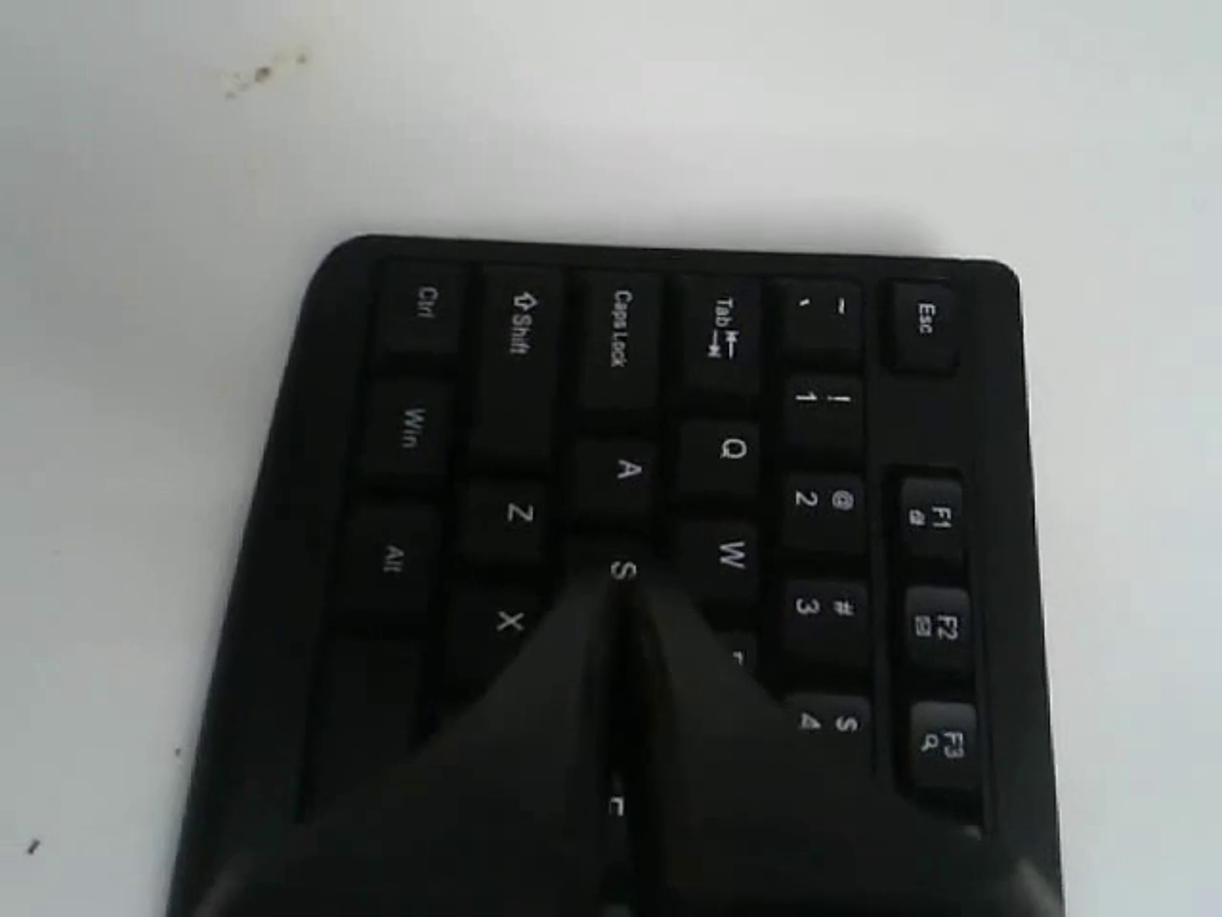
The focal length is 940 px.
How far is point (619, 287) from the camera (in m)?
0.18
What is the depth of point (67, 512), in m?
0.19
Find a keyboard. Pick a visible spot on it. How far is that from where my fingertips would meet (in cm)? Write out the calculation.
Where the fingertips would meet: pixel (622, 684), depth ~ 12.0 cm
Keyboard: pixel (791, 430), depth ~ 17.0 cm
Forward = object depth - fingertip depth = 17.0 - 12.0 = 5.0 cm
Right of the fingertips ~ 3.1 cm
Down from the fingertips ~ -3.2 cm
Total distance = sqrt(forward**2 + right**2 + down**2) = sqrt(5.0**2 + 3.1**2 + (-3.2)**2) = 6.7 cm
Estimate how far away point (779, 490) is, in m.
0.17
